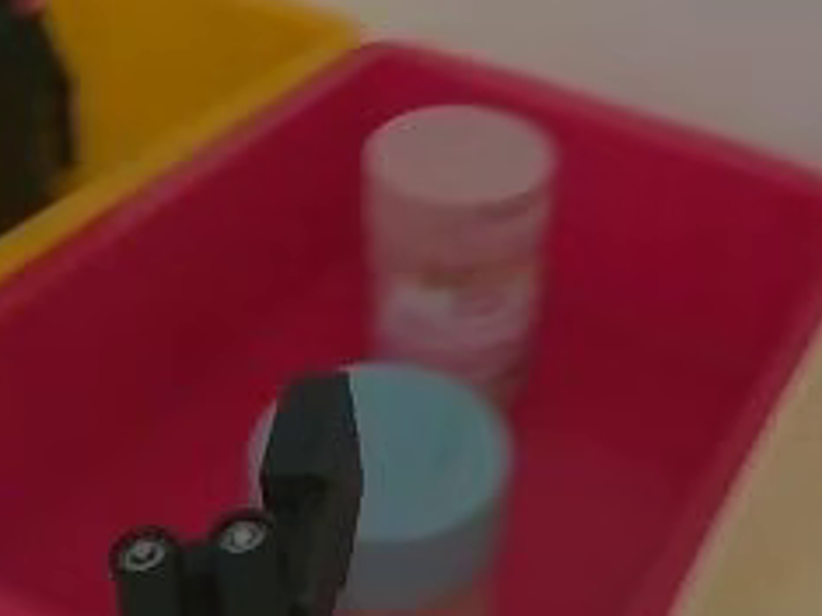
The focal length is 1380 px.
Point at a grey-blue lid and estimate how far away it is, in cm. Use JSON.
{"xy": [431, 439], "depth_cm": 27.1}
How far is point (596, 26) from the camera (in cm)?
53.1
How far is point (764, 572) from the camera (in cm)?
31.4
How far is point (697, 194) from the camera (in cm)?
42.0
